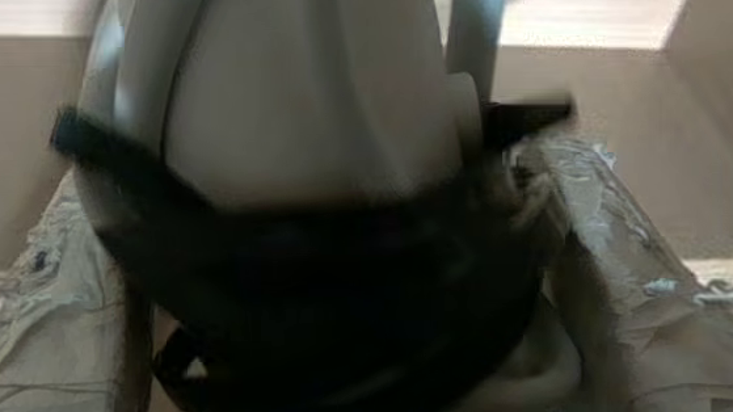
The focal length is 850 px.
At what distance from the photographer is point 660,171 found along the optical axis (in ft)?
1.103

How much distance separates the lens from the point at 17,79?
317 mm

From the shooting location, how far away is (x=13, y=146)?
0.986ft

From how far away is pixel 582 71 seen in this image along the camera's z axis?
36.9 centimetres

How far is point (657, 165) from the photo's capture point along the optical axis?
338 millimetres

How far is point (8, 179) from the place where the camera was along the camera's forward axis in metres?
0.293

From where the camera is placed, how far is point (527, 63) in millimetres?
371
